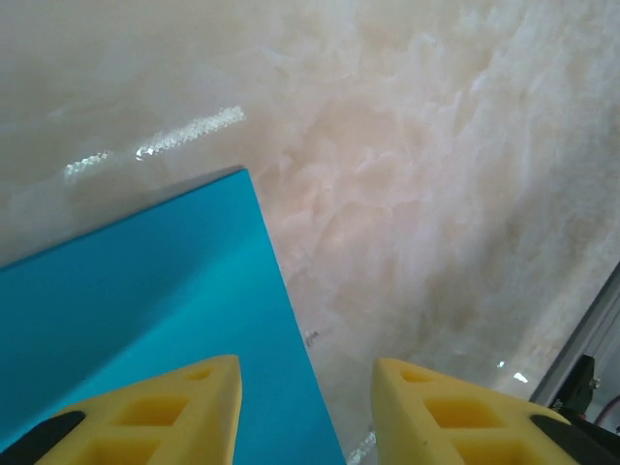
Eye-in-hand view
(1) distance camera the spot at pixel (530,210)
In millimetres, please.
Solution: Around 265 millimetres.
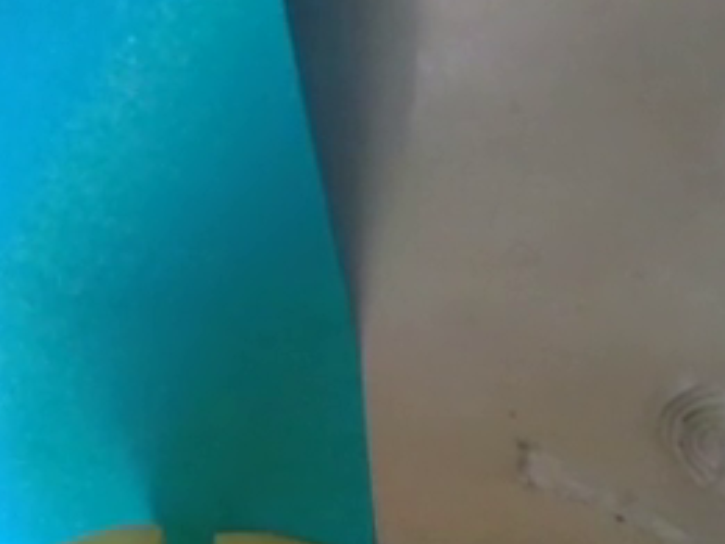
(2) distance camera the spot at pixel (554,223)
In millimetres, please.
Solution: Around 65 millimetres.
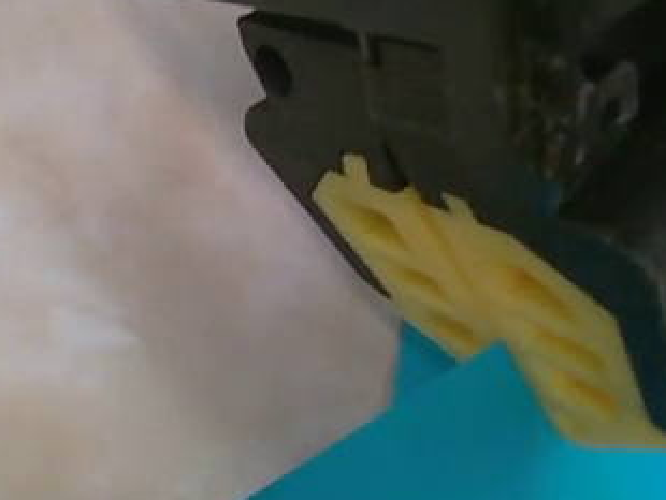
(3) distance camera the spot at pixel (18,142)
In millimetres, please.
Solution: Around 149 millimetres.
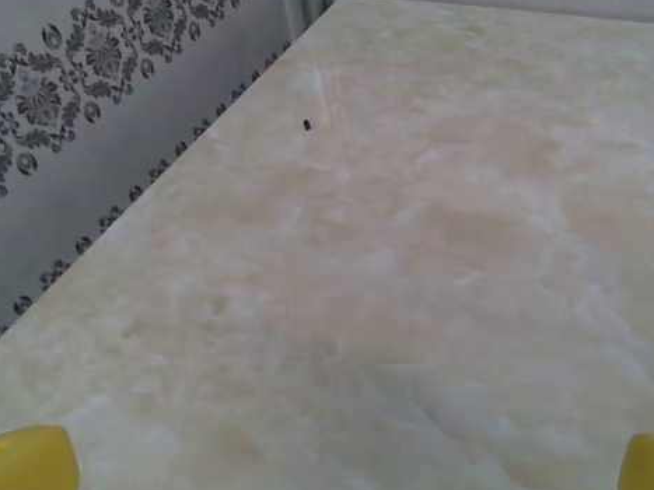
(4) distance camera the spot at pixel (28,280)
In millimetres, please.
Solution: Around 359 millimetres.
